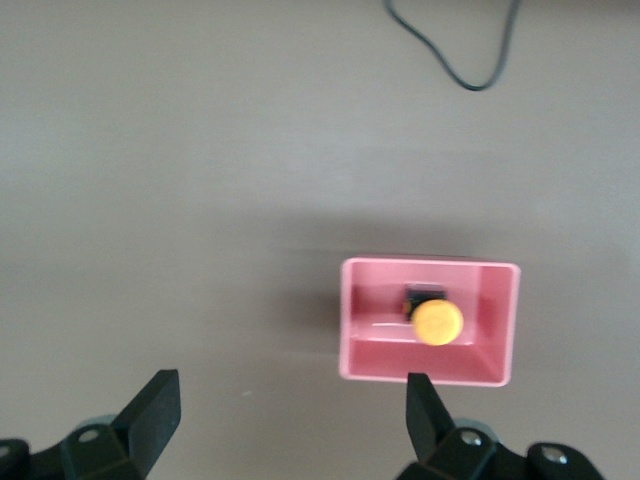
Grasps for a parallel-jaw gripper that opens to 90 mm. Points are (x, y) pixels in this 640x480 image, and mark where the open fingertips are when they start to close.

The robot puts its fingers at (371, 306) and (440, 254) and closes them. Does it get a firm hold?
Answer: No

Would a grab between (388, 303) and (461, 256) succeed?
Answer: No

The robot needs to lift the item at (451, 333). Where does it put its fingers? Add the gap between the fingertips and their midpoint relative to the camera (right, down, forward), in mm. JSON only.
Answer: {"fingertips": [[400, 329], [458, 294]], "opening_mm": 61, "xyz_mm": [96, 63, 348]}

